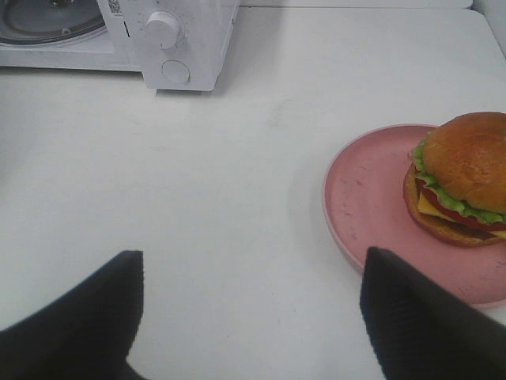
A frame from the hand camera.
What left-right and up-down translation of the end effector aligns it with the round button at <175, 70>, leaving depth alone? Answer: 86 millimeters to the left, then 18 millimeters up.
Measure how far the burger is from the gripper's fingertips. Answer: 274 millimeters.
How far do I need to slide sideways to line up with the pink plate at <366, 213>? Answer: 122 millimeters to the right.
